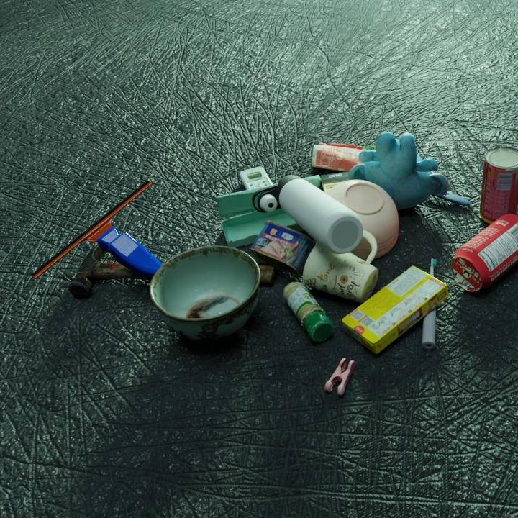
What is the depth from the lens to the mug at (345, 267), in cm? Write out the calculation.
Edge pixels: (302, 272), (378, 272)
Real size across the view ~ 12.0 cm
Size in pixels = 378 - 302 = 76 px
Focal length ~ 660 px
Distance from the camera = focal length * real size / size in pixels = 660 * 12.0 / 76 = 104.2 cm
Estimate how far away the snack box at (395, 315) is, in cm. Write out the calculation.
Edge pixels: (355, 339), (434, 277)
Real size across the view ~ 15.0 cm
Size in pixels = sqrt((434 - 355)**2 + (339 - 277)**2) = 100 px
Distance from the camera = focal length * real size / size in pixels = 660 * 15.0 / 100 = 99.0 cm
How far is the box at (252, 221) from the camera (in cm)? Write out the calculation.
Edge pixels: (216, 206), (320, 184)
Real size across the view ~ 18.6 cm
Size in pixels = sqrt((320 - 216)**2 + (206 - 184)**2) = 106 px
Distance from the camera = focal length * real size / size in pixels = 660 * 18.6 / 106 = 115.8 cm
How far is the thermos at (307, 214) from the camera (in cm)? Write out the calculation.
Edge pixels: (260, 190), (358, 244)
Real size across the view ~ 17.7 cm
Size in pixels = sqrt((358 - 260)**2 + (244 - 190)**2) = 112 px
Distance from the camera = focal length * real size / size in pixels = 660 * 17.7 / 112 = 104.3 cm
